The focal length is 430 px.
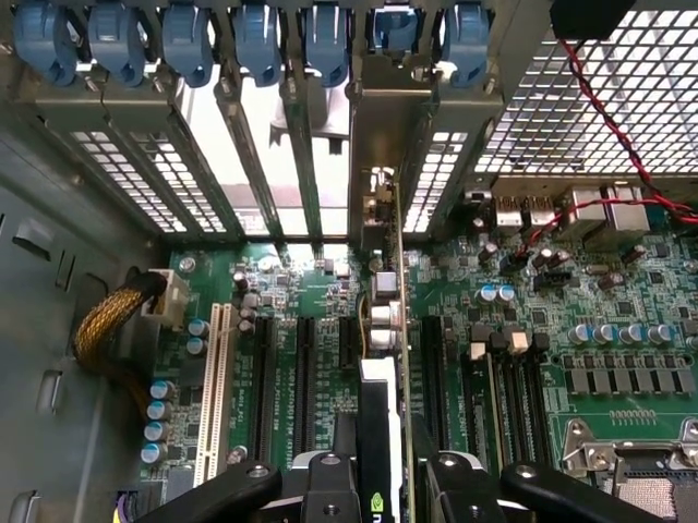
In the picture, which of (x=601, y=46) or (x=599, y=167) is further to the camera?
(x=599, y=167)

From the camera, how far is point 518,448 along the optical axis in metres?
0.20

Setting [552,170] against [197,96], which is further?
[552,170]

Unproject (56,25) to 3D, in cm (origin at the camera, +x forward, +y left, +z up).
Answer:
(12.0, 8.2, 6.8)

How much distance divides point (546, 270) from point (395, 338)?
0.11m

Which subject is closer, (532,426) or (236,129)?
(236,129)

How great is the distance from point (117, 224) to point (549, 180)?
0.671ft

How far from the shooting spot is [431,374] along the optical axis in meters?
0.21

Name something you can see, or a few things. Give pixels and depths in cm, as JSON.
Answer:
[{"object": "blue clips", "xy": [393, 33], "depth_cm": 12.4}, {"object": "gpu", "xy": [378, 403], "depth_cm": 14.4}]

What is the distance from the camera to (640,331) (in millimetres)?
214

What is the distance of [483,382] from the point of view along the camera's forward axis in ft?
0.68

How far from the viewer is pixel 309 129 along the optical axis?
147mm

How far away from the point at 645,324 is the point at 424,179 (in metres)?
0.15

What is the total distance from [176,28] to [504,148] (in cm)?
13.7

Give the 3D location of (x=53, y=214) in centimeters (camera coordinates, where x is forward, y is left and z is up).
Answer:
(14.9, 10.4, 1.8)

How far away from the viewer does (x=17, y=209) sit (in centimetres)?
13.3

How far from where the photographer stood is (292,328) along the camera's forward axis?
0.710 feet

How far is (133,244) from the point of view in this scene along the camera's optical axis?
0.677 ft
